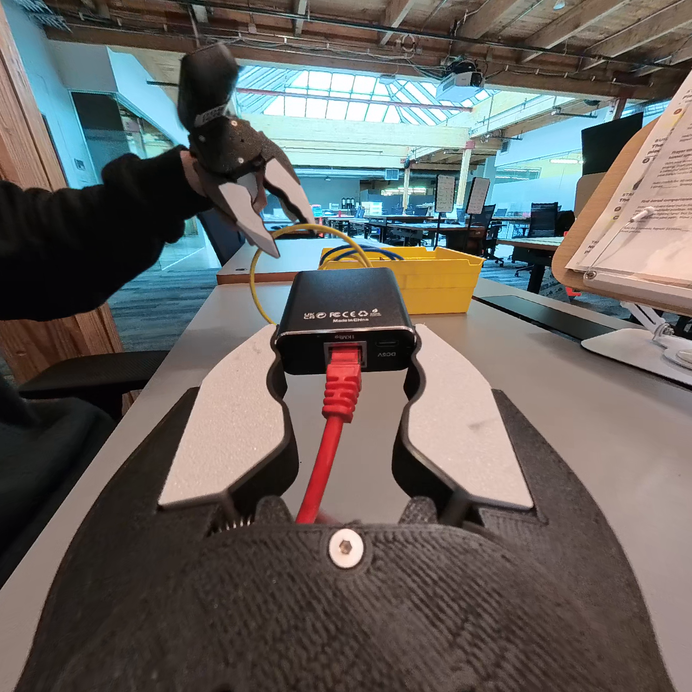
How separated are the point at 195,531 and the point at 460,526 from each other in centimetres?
5.5

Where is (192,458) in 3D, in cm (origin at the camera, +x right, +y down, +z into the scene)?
(-3.6, 2.7, 6.9)

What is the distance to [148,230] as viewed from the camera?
0.368 m

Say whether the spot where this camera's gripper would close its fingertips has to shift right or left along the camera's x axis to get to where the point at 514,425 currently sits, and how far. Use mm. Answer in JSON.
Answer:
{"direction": "right", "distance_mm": 45}

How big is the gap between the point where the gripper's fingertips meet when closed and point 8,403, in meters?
0.311

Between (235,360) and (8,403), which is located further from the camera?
(8,403)

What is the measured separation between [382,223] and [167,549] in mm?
4809

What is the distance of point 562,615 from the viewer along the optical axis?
0.043 metres

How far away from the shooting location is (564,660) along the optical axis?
39mm

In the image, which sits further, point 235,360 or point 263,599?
point 235,360

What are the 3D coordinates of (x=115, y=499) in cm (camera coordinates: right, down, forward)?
(-4.8, 3.2, 6.1)

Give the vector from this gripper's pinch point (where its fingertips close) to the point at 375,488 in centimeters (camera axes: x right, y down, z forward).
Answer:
(2.0, 10.7, 5.7)

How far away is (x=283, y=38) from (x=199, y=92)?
5.644m

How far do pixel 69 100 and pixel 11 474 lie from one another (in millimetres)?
6033

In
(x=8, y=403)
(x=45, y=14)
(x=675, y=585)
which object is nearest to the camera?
(x=675, y=585)

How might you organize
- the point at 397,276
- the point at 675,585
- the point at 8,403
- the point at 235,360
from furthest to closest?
the point at 397,276
the point at 8,403
the point at 675,585
the point at 235,360

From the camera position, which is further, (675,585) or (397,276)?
(397,276)

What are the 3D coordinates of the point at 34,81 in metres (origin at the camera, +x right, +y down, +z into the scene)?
(-3.510, -2.978, 3.271)

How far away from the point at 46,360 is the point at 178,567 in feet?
3.178

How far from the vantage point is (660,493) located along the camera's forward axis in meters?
0.199

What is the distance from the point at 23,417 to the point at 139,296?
4.031m

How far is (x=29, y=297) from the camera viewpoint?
345 mm

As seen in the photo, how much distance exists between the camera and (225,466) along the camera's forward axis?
0.221 ft

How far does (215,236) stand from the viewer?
1234 millimetres

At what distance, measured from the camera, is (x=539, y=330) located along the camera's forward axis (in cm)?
47.7

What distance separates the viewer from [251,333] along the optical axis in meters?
0.462

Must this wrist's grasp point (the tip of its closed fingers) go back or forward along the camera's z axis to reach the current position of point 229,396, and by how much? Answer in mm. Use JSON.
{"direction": "back", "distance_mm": 58}
